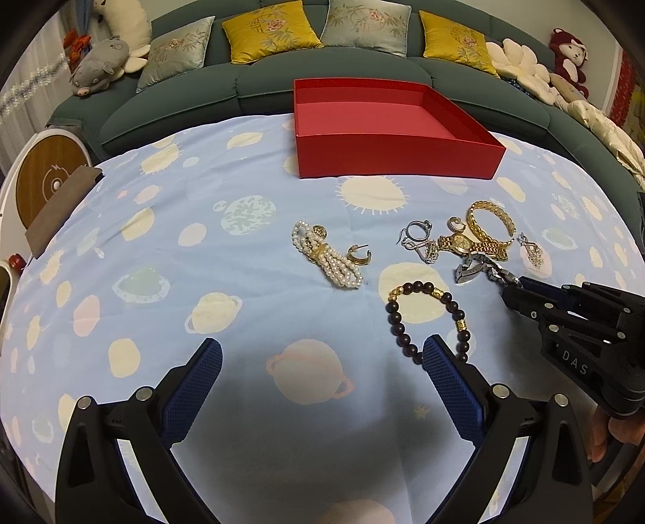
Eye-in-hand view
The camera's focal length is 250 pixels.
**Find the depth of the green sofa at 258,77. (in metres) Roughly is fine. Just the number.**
0.65

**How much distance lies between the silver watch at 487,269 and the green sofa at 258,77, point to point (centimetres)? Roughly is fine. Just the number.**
90

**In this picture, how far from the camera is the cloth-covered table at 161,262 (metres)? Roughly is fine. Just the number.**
0.19

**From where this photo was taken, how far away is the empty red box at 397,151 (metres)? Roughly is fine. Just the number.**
0.22

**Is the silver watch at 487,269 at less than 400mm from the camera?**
yes

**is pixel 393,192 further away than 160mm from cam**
yes

